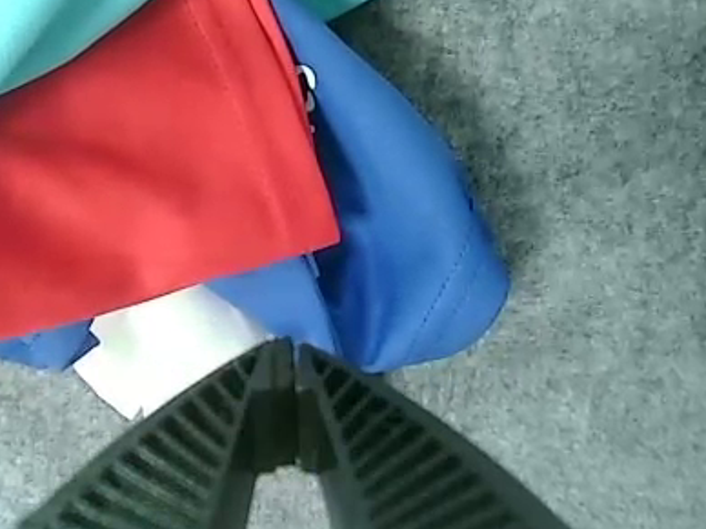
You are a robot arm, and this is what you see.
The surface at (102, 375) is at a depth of 27.9 cm.
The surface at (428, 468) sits 9.7 cm from the camera.
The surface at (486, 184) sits 27.2 cm from the camera.
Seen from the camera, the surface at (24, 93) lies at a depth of 20.5 cm.
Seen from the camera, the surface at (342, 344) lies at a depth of 24.3 cm.
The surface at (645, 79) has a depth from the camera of 26.1 cm.
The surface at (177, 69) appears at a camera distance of 22.3 cm.
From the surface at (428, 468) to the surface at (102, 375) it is 20.5 cm.
